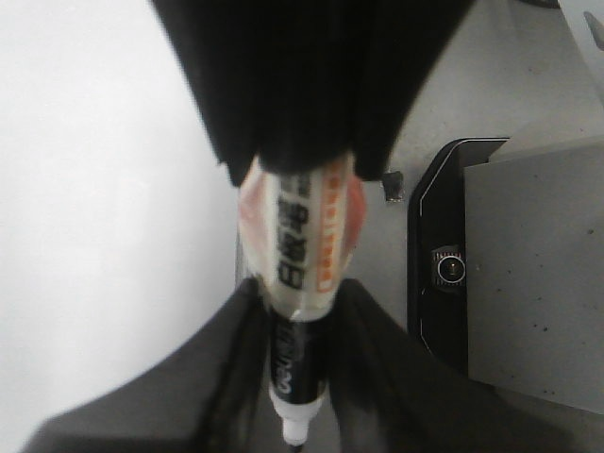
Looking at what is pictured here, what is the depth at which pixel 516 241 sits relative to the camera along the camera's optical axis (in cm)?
63.7

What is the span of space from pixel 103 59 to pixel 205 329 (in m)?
0.29

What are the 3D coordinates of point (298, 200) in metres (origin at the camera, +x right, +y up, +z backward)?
(-0.001, 0.001, -0.087)

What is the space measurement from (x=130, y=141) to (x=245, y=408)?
289 millimetres

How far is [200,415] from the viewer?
0.204 ft

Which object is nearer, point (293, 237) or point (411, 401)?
point (411, 401)

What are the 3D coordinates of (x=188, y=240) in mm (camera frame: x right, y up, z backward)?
(-93, -28, -375)

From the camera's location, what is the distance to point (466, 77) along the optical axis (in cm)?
121.8

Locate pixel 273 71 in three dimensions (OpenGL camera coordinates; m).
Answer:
(-0.004, 0.019, -0.067)

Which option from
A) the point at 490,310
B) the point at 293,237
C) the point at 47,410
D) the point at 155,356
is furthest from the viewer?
the point at 490,310

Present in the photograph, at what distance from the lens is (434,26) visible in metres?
0.07

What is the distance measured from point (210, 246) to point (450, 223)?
0.59 metres

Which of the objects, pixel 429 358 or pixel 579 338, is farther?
pixel 579 338

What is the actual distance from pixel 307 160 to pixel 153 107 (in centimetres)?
31.1

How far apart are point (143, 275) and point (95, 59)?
0.511 ft

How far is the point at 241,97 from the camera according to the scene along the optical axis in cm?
7.0

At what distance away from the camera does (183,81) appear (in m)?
0.38

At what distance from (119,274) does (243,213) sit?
0.26 m

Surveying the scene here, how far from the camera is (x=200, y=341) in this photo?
0.09m

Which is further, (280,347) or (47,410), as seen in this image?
(47,410)

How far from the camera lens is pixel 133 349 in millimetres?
330

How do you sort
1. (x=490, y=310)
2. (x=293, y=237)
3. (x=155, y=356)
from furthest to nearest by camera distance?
(x=490, y=310) → (x=155, y=356) → (x=293, y=237)

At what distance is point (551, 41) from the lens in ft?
3.94
